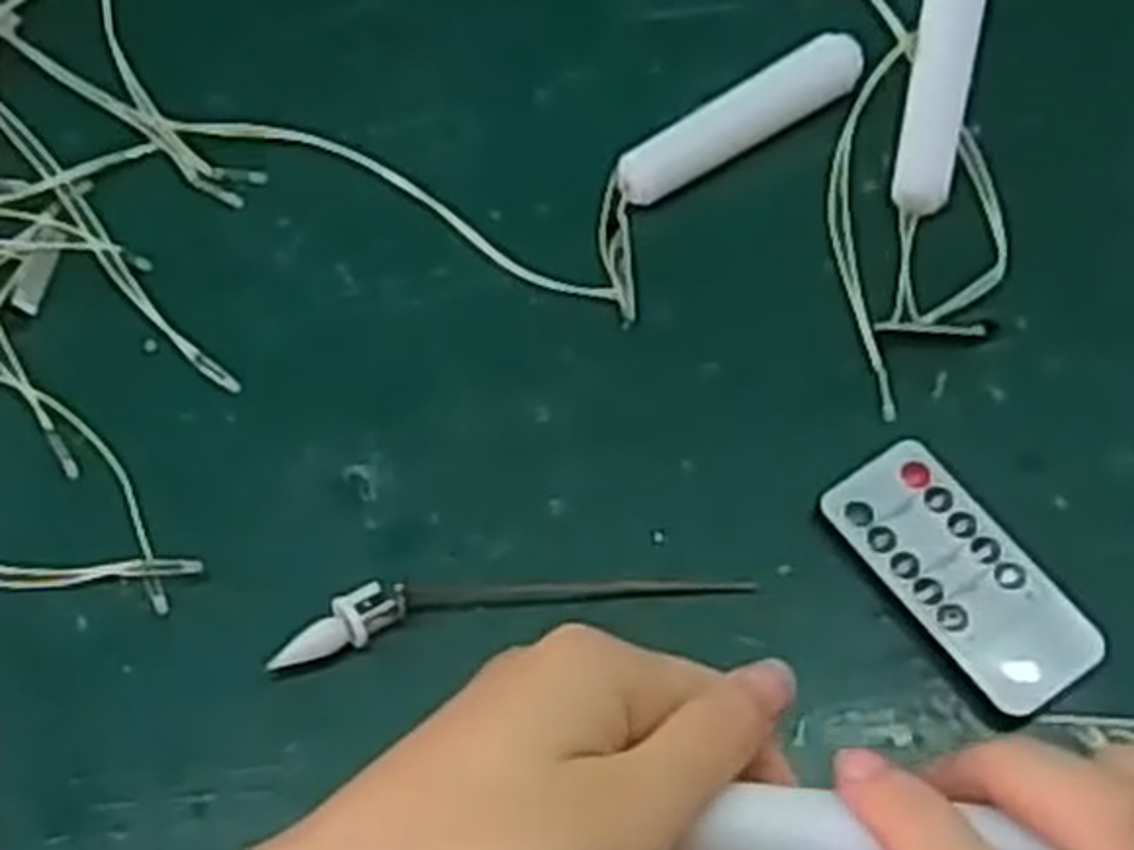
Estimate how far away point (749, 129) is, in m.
0.454
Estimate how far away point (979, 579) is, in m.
0.404
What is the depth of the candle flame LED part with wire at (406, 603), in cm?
40.6
